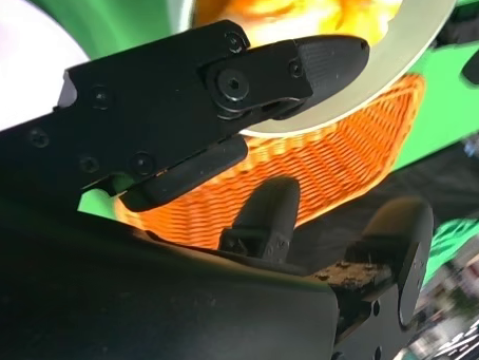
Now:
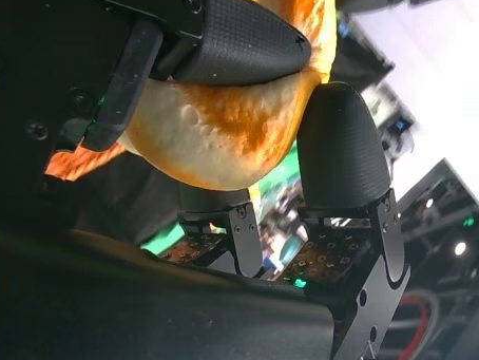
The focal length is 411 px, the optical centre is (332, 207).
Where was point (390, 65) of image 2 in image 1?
out of view
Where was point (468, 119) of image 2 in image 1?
out of view
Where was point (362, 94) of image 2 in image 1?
out of view
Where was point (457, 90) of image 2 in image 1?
out of view
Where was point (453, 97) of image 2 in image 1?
out of view
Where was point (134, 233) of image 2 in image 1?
hidden
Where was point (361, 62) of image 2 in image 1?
out of view
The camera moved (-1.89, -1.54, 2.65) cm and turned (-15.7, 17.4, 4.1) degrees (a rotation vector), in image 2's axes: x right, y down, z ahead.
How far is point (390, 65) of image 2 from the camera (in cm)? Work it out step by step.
Match in image 1: out of view, so can't triangulate
Estimated depth: about 117.2 cm
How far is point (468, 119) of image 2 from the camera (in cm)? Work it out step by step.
Match in image 1: out of view, so can't triangulate
Estimated depth: about 259.0 cm
